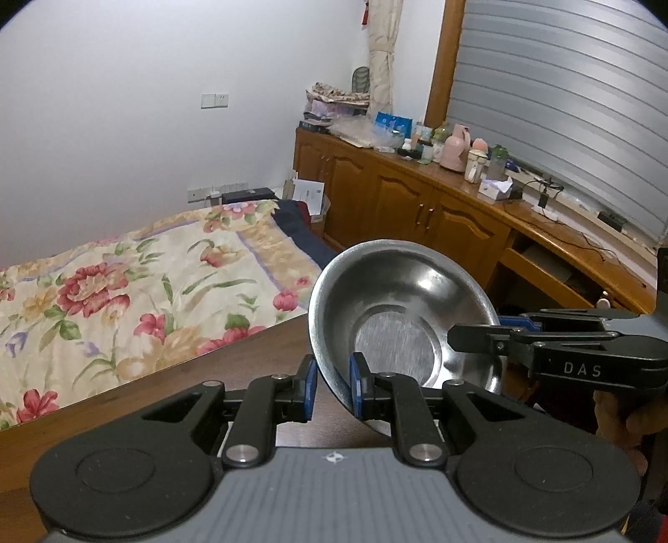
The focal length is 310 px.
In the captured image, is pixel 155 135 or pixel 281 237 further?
pixel 155 135

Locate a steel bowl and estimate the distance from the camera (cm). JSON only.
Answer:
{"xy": [400, 309], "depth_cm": 22.3}

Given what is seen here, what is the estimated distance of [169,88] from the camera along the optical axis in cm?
128.2

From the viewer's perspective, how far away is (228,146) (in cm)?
172.8

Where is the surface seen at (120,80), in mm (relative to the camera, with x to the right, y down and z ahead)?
(-1163, -1125, 1065)

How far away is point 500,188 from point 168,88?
69.83 inches

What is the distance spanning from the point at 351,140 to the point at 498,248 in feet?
3.23

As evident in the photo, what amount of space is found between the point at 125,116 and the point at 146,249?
99.8 cm

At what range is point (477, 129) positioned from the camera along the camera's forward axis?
4.663 ft

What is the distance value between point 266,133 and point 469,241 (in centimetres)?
145.4

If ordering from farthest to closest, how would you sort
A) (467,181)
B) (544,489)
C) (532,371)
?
(467,181)
(532,371)
(544,489)

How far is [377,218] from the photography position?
1570mm

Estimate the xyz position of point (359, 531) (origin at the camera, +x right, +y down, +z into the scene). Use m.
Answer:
(0.004, 0.039, 0.040)

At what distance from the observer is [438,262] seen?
218 mm

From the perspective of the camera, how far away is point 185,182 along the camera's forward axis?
1693mm

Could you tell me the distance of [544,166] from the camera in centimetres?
120.1

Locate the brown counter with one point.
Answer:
(166, 388)

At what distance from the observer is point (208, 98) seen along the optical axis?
1460 millimetres

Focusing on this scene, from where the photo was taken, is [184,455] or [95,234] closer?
[184,455]
